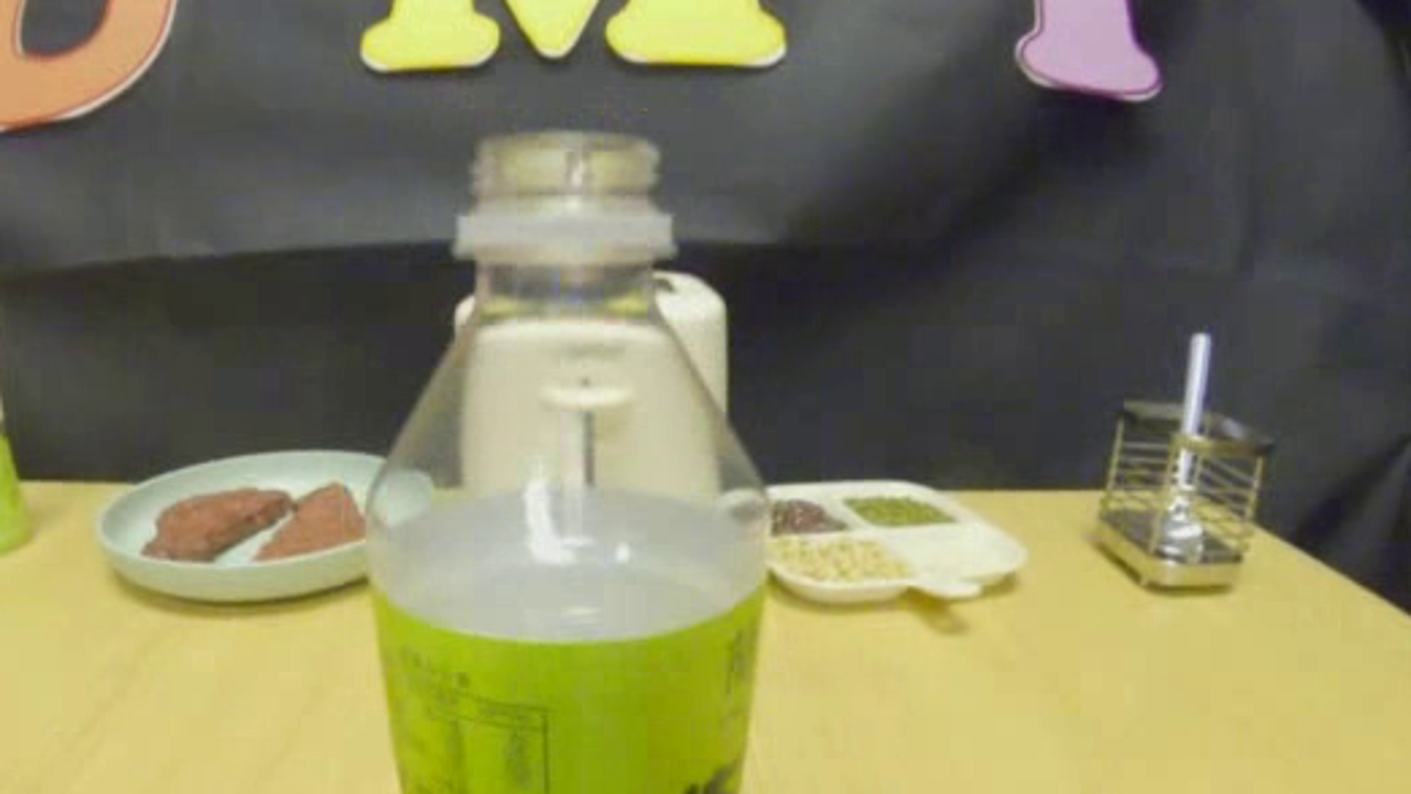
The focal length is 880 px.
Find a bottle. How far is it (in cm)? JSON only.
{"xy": [567, 499], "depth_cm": 11.6}
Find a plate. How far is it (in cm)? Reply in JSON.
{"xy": [228, 581], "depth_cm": 40.7}
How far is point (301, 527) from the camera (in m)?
0.49
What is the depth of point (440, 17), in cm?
58.0
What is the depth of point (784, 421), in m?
0.68
